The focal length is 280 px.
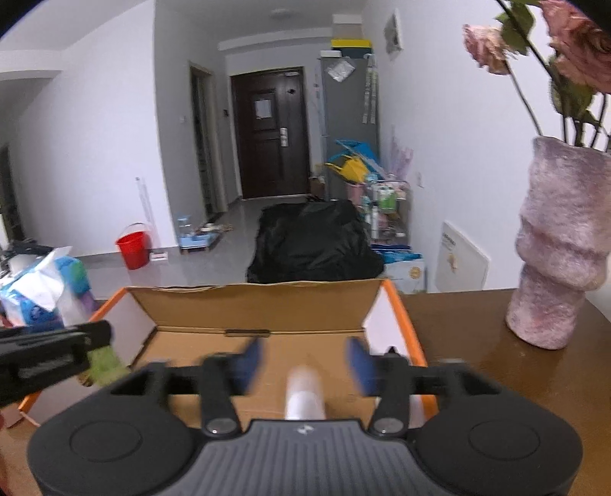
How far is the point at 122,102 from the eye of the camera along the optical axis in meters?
1.87

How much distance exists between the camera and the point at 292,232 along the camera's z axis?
1351 millimetres

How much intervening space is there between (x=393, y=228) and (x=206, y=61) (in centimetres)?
340.2

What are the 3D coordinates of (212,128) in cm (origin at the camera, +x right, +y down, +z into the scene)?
(-127.0, -198.6, 332.4)

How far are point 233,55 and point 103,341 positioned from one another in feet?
15.97

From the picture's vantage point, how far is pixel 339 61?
2121 millimetres

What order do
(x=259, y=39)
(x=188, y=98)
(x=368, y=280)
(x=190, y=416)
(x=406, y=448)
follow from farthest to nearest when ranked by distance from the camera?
(x=259, y=39) > (x=188, y=98) > (x=368, y=280) > (x=190, y=416) > (x=406, y=448)

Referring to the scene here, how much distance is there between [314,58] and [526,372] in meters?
4.68

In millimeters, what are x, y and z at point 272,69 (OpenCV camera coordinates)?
(-531, -3179, 3516)

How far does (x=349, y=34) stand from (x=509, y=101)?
305.0 cm

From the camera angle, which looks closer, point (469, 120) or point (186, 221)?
point (469, 120)

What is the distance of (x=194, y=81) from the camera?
2.78 m

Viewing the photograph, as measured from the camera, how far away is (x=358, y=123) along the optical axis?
7.965 ft

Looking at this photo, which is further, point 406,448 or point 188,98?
point 188,98

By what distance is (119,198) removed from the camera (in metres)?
2.32

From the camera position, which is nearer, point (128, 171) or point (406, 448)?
point (406, 448)

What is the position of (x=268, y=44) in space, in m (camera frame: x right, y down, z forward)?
(-0.586, -3.544, 3.250)

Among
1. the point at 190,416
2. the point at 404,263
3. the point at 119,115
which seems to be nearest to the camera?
the point at 190,416

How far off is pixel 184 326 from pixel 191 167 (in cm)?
303.4

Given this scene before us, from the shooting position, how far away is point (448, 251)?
3.767 feet

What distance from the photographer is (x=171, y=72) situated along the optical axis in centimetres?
209.3

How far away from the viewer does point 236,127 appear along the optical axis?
13.103ft

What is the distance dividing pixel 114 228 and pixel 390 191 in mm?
2664
